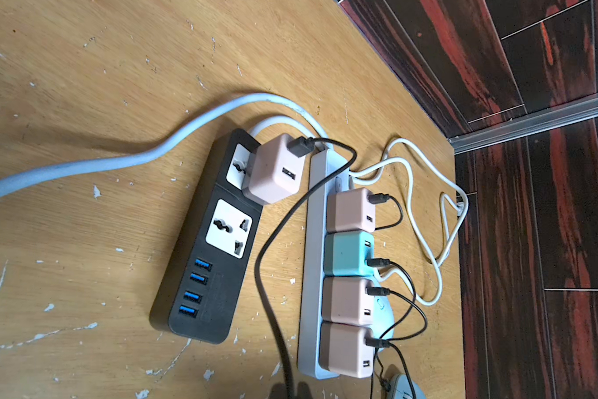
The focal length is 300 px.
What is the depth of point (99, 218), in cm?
19.5
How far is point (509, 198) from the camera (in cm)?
70.0
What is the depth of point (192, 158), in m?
0.247
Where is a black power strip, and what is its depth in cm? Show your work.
Pixel: (196, 300)
Edge pixels: (185, 336), (245, 131)
Size in pixels = √((245 − 185)² + (336 − 131)²) = 214 px
Real size ≈ 15.5 cm
Depth = focal length × real size / size in pixels = 300 × 15.5 / 214 = 21.7 cm
